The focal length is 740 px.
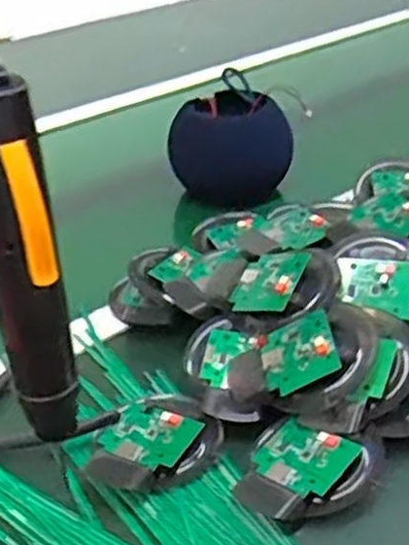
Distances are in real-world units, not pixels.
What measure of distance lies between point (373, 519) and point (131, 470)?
0.16 metres

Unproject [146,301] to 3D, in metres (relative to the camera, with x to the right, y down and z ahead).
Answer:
(-0.050, 0.026, 0.638)

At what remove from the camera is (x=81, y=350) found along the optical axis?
618mm

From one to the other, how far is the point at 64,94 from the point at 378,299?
5.217 ft

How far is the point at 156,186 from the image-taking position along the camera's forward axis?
86.6cm

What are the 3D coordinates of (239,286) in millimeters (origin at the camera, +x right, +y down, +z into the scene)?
(28, 11, 587)

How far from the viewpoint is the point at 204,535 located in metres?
0.44

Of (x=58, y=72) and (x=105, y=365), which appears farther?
(x=58, y=72)

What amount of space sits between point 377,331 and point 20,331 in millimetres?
266

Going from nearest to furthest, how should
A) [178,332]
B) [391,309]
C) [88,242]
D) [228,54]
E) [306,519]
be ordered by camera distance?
[306,519] < [391,309] < [178,332] < [88,242] < [228,54]

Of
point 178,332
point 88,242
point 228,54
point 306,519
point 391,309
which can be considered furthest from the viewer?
point 228,54

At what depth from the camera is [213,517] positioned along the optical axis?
17.73 inches

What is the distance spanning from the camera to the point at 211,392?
0.53 m

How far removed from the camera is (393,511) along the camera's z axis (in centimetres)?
44.5

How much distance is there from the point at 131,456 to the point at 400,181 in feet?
1.35

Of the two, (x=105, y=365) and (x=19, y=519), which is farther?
(x=105, y=365)

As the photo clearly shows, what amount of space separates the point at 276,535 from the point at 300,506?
2.4 centimetres

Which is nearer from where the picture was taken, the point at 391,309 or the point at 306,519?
the point at 306,519

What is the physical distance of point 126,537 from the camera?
0.45 m

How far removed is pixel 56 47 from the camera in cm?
184.3

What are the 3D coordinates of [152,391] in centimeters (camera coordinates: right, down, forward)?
(-4.1, 9.2, 56.5)

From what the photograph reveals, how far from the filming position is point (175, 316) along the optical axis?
0.60 metres

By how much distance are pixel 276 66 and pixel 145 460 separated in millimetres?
1160
